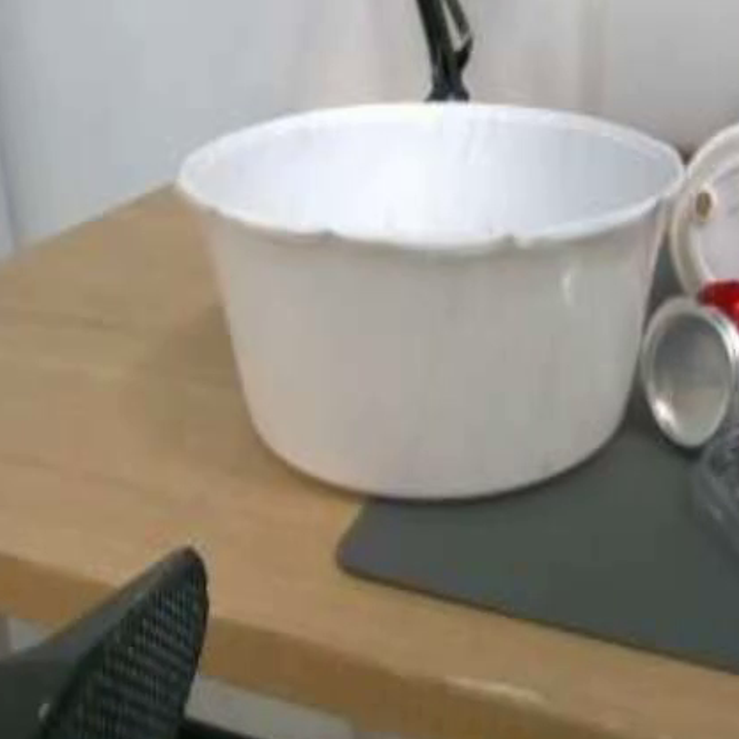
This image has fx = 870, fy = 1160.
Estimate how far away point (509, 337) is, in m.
0.323
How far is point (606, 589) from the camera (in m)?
0.318
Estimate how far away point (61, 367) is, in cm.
47.2
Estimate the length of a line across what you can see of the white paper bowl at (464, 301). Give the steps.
True size ≈ 17.4 cm
Opposite edges: (224, 301), (645, 301)
Size in the image = 645 − 224 = 421 px
